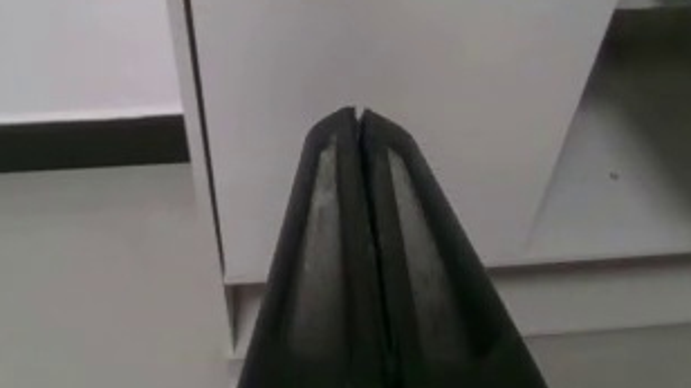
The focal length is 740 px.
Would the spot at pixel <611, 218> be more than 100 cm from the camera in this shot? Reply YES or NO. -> NO.
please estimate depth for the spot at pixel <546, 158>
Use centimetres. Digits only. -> 45.6
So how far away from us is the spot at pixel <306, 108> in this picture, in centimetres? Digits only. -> 39.6
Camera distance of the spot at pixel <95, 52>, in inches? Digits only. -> 24.7
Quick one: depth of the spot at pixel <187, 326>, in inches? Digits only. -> 24.8
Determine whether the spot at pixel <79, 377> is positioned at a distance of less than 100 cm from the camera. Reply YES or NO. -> YES.
